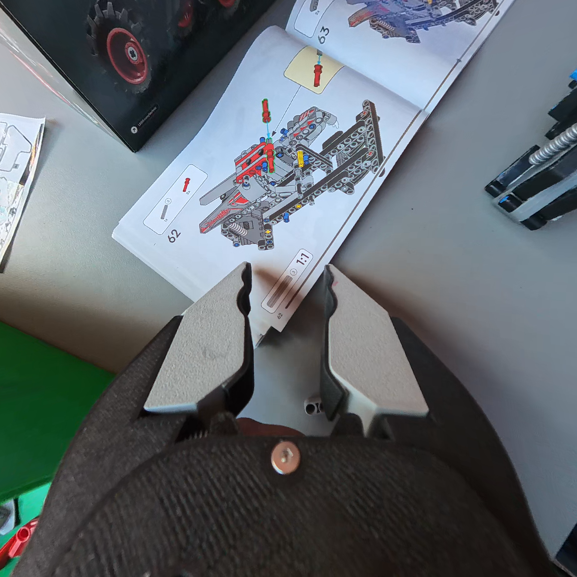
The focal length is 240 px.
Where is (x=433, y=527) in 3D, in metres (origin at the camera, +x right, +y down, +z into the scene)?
(0.025, 0.041, 0.041)

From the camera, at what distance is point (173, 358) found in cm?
7.6

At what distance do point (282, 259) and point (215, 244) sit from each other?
47 millimetres

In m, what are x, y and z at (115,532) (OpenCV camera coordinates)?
(-0.029, 0.041, 0.041)

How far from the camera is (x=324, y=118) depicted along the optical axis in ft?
0.525

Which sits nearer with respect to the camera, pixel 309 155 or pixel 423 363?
pixel 423 363

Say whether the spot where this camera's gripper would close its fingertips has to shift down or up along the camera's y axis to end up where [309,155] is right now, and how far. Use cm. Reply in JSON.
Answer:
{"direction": "up", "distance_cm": 7.5}

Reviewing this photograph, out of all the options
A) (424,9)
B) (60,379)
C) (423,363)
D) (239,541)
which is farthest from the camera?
(424,9)

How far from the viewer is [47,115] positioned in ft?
0.596

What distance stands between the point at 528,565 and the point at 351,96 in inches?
8.12

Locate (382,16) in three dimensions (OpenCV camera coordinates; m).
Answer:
(0.069, -0.199, 0.177)

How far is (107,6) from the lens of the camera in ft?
0.385

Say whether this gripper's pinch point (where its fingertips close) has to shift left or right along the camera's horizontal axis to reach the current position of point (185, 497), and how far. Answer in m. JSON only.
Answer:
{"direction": "left", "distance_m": 0.019}

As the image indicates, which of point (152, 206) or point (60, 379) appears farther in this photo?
point (152, 206)

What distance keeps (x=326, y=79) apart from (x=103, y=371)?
9.28 inches

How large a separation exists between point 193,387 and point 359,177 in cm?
15.3

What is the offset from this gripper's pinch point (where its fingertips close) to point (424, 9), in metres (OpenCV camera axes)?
(0.107, -0.203, 0.037)

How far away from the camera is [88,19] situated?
11.5cm

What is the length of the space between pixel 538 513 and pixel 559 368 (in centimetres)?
8.5

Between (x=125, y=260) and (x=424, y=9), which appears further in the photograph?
(x=424, y=9)

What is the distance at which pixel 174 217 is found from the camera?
0.167m

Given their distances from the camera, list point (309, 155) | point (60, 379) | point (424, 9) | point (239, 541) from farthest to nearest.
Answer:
1. point (424, 9)
2. point (309, 155)
3. point (60, 379)
4. point (239, 541)

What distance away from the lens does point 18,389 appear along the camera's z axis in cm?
9.4

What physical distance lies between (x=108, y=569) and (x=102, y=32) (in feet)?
0.665

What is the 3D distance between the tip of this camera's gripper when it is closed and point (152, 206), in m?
0.105

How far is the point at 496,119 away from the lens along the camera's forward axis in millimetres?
177

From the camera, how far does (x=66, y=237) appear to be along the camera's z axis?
16.8cm
